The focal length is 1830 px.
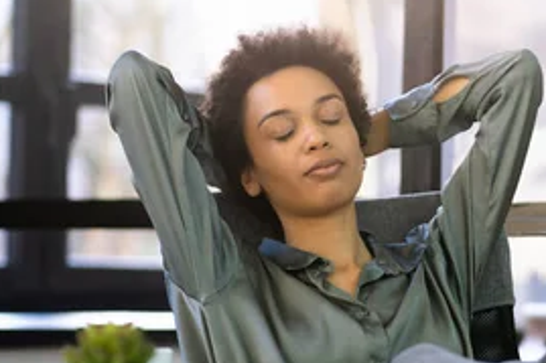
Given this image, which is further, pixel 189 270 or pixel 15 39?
pixel 15 39

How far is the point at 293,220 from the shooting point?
271 cm

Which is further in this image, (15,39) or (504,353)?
(15,39)

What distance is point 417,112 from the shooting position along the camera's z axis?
2.91 metres

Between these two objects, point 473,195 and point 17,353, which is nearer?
point 473,195

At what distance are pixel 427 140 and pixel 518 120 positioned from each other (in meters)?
0.19

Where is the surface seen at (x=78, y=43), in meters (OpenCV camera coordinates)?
(-0.46, -0.32, 4.34)

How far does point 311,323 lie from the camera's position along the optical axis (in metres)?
2.60

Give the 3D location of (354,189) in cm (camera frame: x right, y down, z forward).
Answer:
(12, 1, 270)

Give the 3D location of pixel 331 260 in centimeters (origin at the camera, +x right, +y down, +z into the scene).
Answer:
(9, 11, 266)

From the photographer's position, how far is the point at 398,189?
3.78 metres

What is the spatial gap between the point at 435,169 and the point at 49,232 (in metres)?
1.07

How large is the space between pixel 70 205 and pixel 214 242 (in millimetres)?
1694

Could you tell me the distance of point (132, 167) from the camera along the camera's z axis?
8.44 ft

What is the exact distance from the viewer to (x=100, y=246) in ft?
14.0

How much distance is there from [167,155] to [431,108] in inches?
20.9

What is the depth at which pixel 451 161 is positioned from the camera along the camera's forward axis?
3.71m

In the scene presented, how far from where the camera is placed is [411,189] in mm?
3724

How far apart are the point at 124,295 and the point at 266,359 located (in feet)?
5.93

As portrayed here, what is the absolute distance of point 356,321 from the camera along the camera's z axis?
2.60 m

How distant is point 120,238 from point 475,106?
60.8 inches
